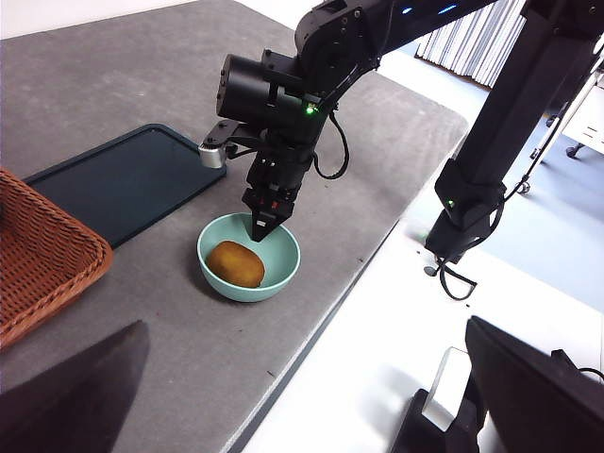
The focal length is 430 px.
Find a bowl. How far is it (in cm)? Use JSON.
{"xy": [277, 250], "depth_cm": 54.4}
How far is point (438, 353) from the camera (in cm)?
52.7
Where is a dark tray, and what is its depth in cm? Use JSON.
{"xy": [126, 183], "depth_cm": 60.2}
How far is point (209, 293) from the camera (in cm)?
51.0
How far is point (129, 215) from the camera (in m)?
0.563
